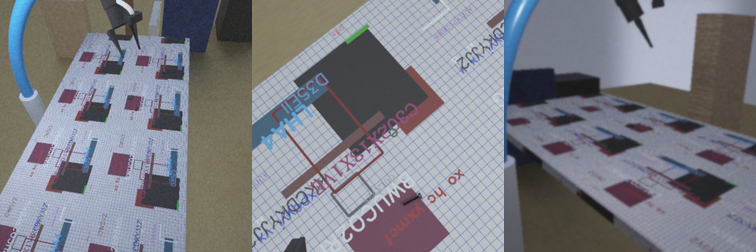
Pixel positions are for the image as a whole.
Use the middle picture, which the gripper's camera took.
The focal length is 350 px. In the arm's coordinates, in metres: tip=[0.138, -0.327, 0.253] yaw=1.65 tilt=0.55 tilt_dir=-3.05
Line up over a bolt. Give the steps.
Bolt: at (413, 199)
Going straight down, the gripper lands at: (419, 210)
Gap right in the image: about -0.006 m
Gap up in the image: about 0.013 m
Image right, in the arm's axes = (cos(yaw), sin(yaw)) = (cos(1.65), sin(1.65)) = (-0.079, 0.997)
Image up, in the arm's axes = (-sin(yaw), cos(yaw)) = (-0.997, -0.079)
Move = gap right * image right + gap up * image up = -0.006 * (-0.079, 0.997) + 0.013 * (-0.997, -0.079) = (-0.012, -0.007) m
Target = tip + move = (0.138, -0.327) + (-0.012, -0.007) = (0.126, -0.334) m
Distance to move = sqrt((-0.012)^2 + (-0.007)^2) = 0.014 m
Lined up before moving (within 0.02 m)? 0.014 < 0.02, so yes
